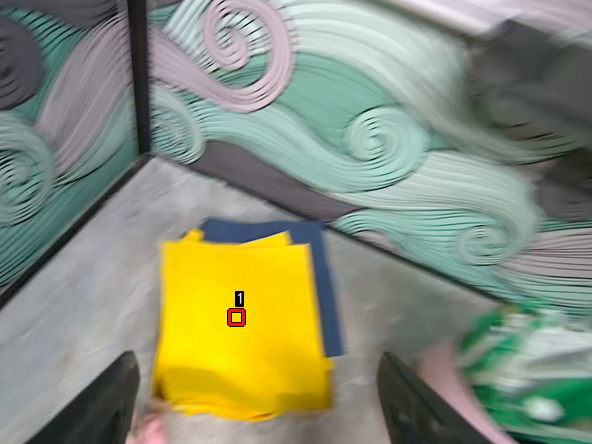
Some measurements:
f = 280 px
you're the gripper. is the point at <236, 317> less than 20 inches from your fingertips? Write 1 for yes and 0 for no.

1

